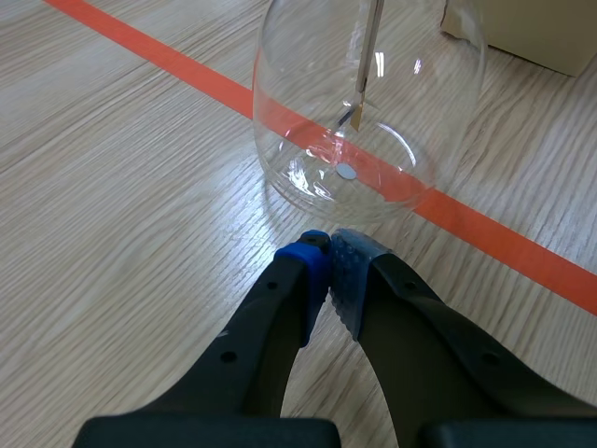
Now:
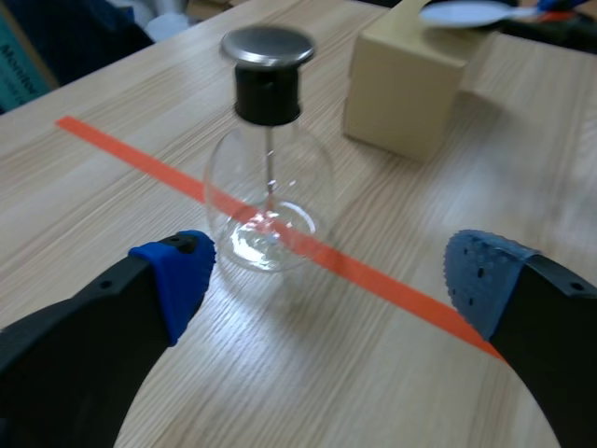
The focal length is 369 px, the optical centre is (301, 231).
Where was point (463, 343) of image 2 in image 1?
out of view
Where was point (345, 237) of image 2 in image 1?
[461, 177]
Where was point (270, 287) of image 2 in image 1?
hidden
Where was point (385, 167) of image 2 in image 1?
[513, 78]
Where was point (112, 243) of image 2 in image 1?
[108, 164]
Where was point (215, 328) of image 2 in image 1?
hidden
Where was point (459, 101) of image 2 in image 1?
out of view
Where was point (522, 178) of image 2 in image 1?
out of view
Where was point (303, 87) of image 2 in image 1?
out of view
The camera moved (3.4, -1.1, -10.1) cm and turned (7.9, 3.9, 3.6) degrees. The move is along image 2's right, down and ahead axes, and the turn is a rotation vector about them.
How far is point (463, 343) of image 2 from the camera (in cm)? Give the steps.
Same point in image 1: out of view, so can't triangulate
Depth by eye: about 24.4 cm
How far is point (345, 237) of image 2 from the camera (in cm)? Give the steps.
Same point in image 1: (461, 177)
Lens distortion: small
Corrected for the turn = (461, 177) rotated by (-7.9, -3.9, -3.6) degrees = (428, 220)
Disparity in x = 428 - 345 = 83 px
Pixels from centre = 428 - 301 = 127 px
Depth = (focal length * move right - pixels from centre * move ahead) / disparity = (369 * 3.4 - 127 * (-10.1)) / 83 = (1254.6 - (-1282.7)) / 83 = 2537.3 / 83 = 30.6 cm
